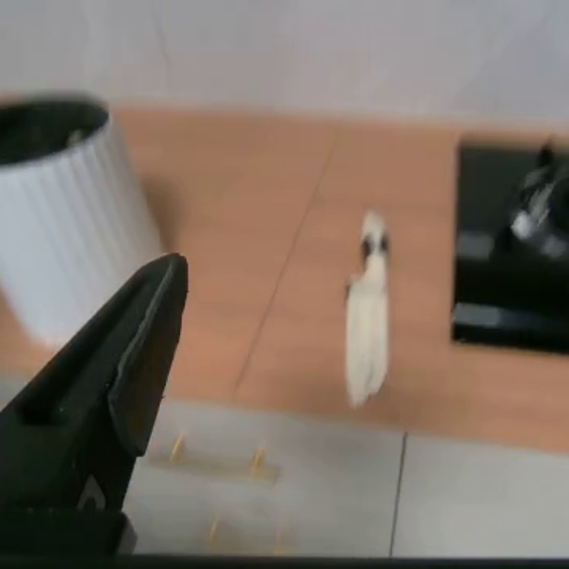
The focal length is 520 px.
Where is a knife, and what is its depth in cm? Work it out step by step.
Pixel: (367, 312)
Endpoints: (345, 308), (389, 308)
Size in the image = 389 - 345 = 44 px
Physical size ~ 4.5 cm
Distance = focal length * physical size / size in the image = 520 * 4.5 / 44 = 53.2 cm
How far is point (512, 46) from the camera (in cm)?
80.0
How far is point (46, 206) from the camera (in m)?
0.414
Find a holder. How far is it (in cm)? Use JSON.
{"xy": [48, 209], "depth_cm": 41.7}
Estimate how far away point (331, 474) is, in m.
0.427
